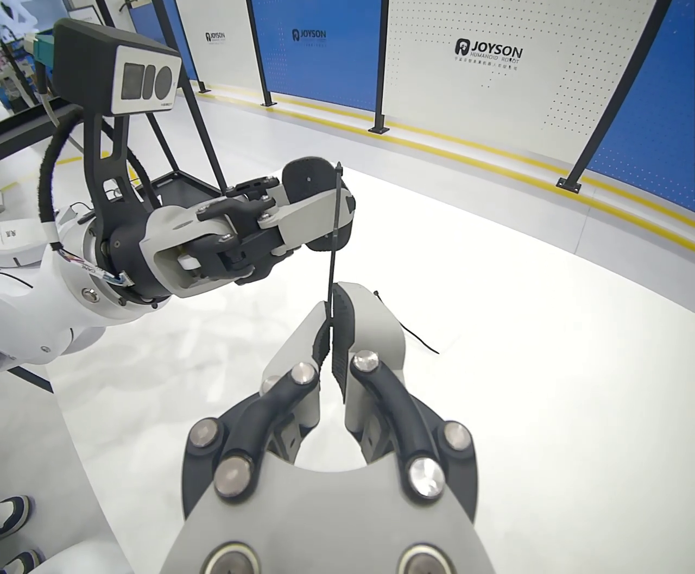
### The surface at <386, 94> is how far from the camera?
about 219.0 cm

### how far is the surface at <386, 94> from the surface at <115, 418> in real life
about 273.1 cm

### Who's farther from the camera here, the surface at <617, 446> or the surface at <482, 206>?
the surface at <482, 206>

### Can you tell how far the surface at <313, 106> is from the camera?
about 279.3 cm

